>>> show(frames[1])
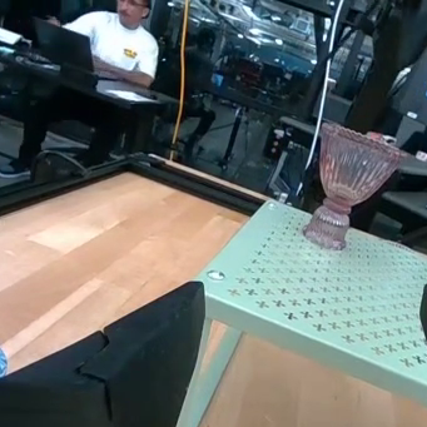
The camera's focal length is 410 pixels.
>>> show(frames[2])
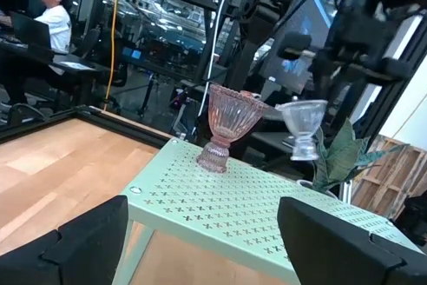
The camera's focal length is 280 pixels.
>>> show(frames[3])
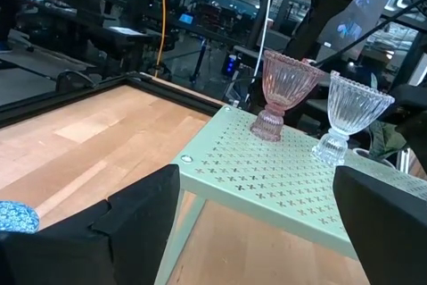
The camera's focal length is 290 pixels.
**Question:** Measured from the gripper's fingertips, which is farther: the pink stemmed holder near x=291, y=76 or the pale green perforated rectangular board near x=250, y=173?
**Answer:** The pink stemmed holder.

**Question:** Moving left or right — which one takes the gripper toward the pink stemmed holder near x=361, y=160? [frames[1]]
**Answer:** Right.

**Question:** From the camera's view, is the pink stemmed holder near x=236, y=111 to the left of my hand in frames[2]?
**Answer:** No.

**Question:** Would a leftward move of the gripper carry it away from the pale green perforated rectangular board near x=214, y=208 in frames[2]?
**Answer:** Yes.

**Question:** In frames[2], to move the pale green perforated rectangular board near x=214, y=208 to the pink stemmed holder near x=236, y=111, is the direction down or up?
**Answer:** Up.

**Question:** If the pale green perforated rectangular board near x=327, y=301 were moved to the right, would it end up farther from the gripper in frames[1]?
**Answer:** Yes.

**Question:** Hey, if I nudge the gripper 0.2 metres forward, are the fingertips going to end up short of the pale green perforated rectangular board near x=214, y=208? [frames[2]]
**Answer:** No.

